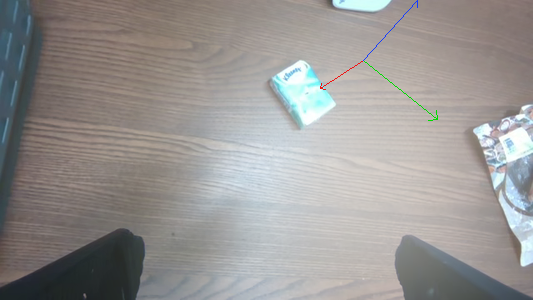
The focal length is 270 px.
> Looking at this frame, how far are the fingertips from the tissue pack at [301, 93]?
about 0.267 metres
